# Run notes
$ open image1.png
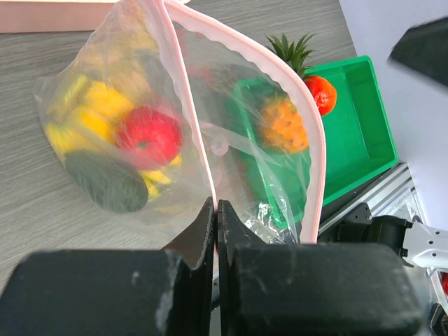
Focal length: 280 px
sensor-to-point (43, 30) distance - 352 mm
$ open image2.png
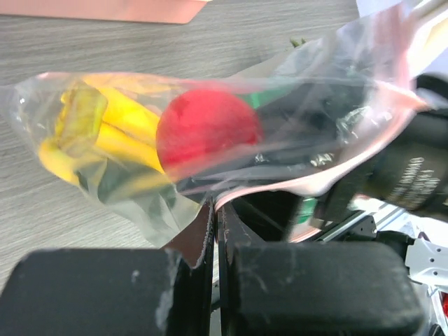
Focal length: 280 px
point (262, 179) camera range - 134 mm
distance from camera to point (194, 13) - 403 mm
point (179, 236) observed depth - 92 mm
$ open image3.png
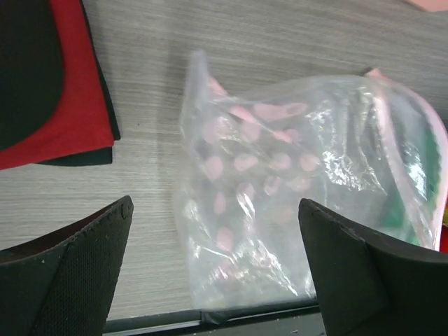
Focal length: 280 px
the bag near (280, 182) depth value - 339 mm
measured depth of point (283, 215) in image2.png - 145 mm
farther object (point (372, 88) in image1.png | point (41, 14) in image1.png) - point (372, 88) in image1.png
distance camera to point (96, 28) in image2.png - 373 mm
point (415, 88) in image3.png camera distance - 357 mm
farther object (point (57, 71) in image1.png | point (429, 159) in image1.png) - point (429, 159) in image1.png
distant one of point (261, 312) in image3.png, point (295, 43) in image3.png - point (261, 312) in image3.png
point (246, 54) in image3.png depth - 278 mm
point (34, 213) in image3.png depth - 264 mm
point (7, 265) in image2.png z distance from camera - 314 mm
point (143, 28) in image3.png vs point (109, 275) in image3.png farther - point (143, 28) in image3.png
